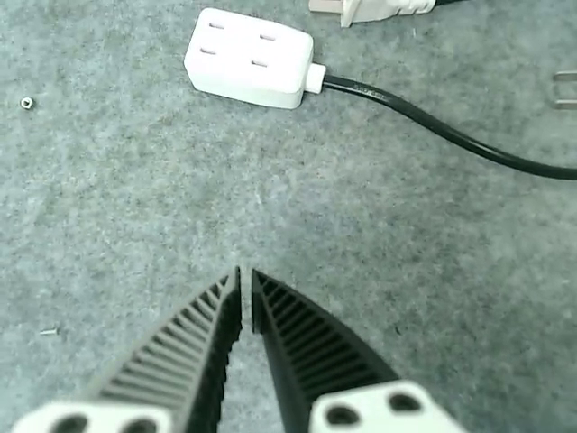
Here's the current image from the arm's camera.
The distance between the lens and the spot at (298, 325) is 0.103 m.
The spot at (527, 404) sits 0.176 m from the camera.
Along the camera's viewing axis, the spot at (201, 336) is 0.096 m out.
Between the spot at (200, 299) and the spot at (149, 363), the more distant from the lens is the spot at (200, 299).
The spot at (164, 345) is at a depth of 0.093 m.
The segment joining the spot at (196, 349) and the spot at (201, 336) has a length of 0.004 m.
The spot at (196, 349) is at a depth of 0.092 m.
